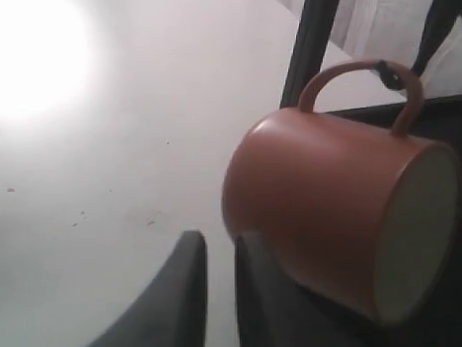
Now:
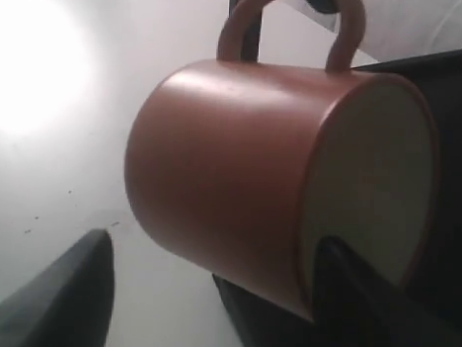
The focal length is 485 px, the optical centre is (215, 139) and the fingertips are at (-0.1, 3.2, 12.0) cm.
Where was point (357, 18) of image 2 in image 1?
[418, 96]
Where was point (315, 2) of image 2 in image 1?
[387, 81]
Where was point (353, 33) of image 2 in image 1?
[414, 107]
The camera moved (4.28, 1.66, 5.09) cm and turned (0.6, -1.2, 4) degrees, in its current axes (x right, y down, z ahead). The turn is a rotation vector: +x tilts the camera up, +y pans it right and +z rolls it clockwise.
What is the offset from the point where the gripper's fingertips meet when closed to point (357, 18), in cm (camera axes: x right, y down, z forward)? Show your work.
Same point in image 1: (418, 96)
Lens distortion: small
Without the rotation = (418, 96) rotated by (-0.6, 1.2, -4) degrees = (426, 86)
Disparity in x = 426 - 357 = 69 px
Pixels from centre = 426 - 215 = 211 px
Depth = (focal length * move right - pixels from centre * move ahead) / disparity = (485 * 4.28 - 211 * 5.09) / 69 = (2075.8 - 1073.99) / 69 = 1001.81 / 69 = 14.5 cm
Right of the camera = (x - centre x) * depth / focal length = (357 - 215) * 14.5 / 485 = 4.2 cm
Down from the camera = (y - centre y) * depth / focal length = (18 - 139) * 14.5 / 485 = -3.6 cm
Offset = (right, down, depth) - fingertips = (4.2, -3.6, 14.5) - (-0.1, 3.2, 12.0) = (4.3, -6.8, 2.5) cm
Between the fingers? no
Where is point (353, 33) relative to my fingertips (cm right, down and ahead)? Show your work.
Same point in image 1: (414, 107)
Lens distortion: small
Without the rotation = (414, 107) rotated by (-0.6, 1.2, -4) degrees = (423, 98)
Disparity in x = 423 - 353 = 70 px
Pixels from centre = 423 - 215 = 208 px
Depth = (focal length * move right - pixels from centre * move ahead) / disparity = (485 * 4.28 - 208 * 5.09) / 70 = (2075.8 - 1058.72) / 70 = 1017.08 / 70 = 14.5 cm
Right of the camera = (x - centre x) * depth / focal length = (353 - 215) * 14.5 / 485 = 4.1 cm
Down from the camera = (y - centre y) * depth / focal length = (33 - 139) * 14.5 / 485 = -3.2 cm
Offset = (right, down, depth) - fingertips = (4.1, -3.2, 14.5) - (-0.1, 3.2, 12.0) = (4.2, -6.4, 2.5) cm
Between the fingers? no
